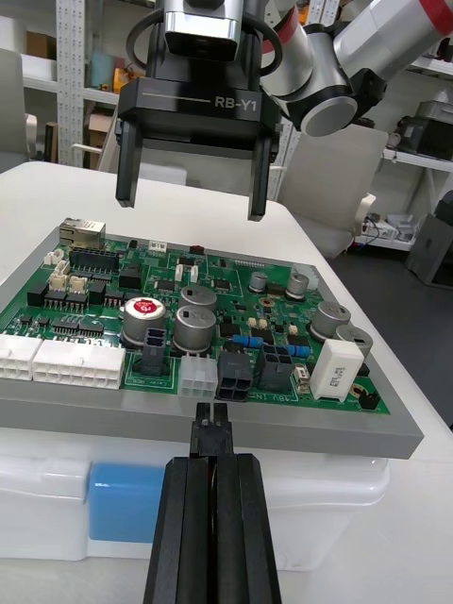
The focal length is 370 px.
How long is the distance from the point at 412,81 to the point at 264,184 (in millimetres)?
3776

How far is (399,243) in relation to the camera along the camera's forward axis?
3.638m

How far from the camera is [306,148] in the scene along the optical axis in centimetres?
194.5

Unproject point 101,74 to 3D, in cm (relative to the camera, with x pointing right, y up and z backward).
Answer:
(-90.5, 168.5, -272.4)

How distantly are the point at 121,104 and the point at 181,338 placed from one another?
19.8 cm

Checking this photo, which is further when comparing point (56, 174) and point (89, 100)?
point (89, 100)

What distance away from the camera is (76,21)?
2.492 m

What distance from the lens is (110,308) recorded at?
0.608ft

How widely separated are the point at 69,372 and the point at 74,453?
4.9cm

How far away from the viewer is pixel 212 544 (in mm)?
81

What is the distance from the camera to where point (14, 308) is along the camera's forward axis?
16.9cm

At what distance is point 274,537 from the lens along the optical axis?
0.212m

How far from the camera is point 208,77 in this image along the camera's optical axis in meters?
0.255

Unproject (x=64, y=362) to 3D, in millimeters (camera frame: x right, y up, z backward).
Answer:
(-57, -23, -133)

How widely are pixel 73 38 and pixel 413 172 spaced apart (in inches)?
127.64

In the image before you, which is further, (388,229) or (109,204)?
(388,229)

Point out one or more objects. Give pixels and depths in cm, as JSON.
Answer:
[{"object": "black socket", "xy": [234, 373], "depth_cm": 14.1}]

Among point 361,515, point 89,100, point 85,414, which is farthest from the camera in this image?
point 89,100
